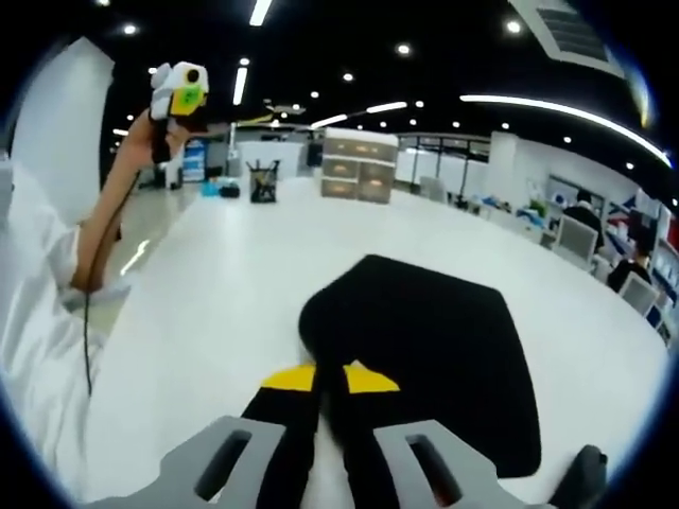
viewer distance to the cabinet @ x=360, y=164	64.9 cm
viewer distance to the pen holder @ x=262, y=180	58.2 cm
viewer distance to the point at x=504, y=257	39.9 cm
